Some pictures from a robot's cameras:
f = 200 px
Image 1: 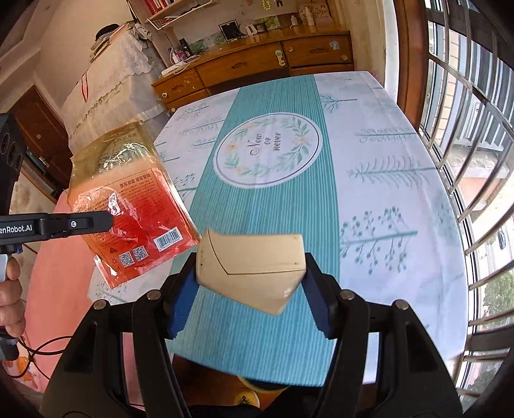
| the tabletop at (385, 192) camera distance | 22 centimetres |
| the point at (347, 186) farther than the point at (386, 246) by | 6 centimetres |
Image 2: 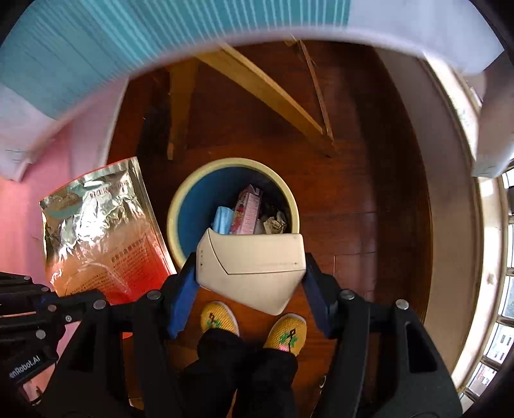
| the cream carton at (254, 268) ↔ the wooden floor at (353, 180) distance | 56 centimetres |
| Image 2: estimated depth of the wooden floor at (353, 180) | 55 centimetres |
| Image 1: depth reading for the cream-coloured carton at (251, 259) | 11 centimetres |
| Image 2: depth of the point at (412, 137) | 48 centimetres |
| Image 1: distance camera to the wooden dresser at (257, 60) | 83 centimetres |
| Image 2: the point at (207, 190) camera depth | 41 centimetres |
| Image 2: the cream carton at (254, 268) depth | 10 centimetres |
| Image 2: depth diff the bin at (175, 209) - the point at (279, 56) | -34 centimetres |
